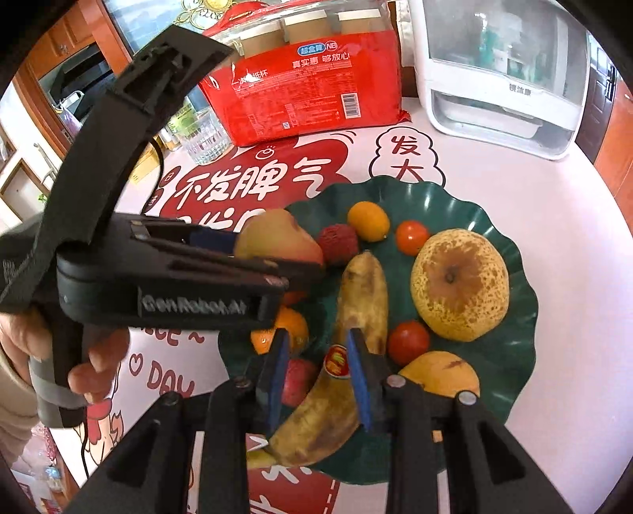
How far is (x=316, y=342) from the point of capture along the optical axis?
0.559 feet

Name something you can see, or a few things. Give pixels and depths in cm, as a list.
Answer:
- big speckled pear [459, 284]: 11.8 cm
- green plate [510, 253]: 14.3 cm
- tomato [407, 342]: 13.5 cm
- banana [362, 304]: 14.2 cm

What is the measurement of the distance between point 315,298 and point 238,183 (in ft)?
0.72

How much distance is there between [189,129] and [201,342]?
1.583ft

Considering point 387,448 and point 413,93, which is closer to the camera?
point 387,448

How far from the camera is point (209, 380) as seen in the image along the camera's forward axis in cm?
18.2

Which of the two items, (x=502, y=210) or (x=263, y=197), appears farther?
(x=263, y=197)

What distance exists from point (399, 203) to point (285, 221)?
0.11 metres

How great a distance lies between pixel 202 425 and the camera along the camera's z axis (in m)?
0.07

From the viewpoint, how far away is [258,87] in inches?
9.99

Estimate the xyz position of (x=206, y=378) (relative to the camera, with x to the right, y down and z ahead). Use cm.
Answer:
(-9.9, 9.5, 18.4)

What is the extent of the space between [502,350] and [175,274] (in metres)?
0.18

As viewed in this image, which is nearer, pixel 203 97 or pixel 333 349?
pixel 333 349

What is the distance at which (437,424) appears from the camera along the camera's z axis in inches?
2.56

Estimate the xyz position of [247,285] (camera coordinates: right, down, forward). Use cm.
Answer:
(-2.4, 0.5, 8.1)

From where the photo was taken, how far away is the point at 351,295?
0.15m

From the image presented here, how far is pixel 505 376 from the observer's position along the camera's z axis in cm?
10.9

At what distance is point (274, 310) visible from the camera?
0.292ft
